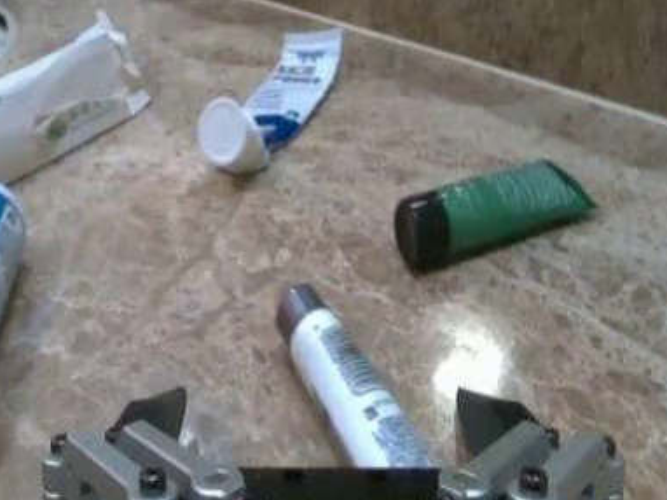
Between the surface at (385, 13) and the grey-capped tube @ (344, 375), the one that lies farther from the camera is the surface at (385, 13).
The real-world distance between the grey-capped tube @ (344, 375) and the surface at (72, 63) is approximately 10.0 inches.
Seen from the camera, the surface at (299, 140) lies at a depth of 14.0 inches.
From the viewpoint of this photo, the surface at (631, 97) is 13.8 inches away.
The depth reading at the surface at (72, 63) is 13.7 inches.
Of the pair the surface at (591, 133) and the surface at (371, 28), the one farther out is the surface at (371, 28).
